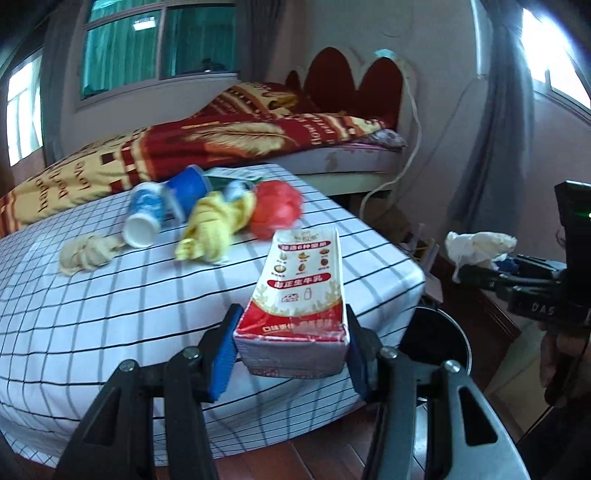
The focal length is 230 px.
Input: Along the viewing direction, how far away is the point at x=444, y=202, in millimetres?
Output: Around 817mm.
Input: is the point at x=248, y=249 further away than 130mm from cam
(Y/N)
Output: Y
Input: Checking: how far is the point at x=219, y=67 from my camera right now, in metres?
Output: The camera is 1.513m from the point at x=219, y=67.
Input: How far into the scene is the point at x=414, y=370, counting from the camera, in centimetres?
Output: The depth is 6.6cm.
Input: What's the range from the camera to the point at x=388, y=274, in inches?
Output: I'd say 9.4in.
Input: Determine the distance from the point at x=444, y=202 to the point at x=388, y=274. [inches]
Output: Close to 33.8in.
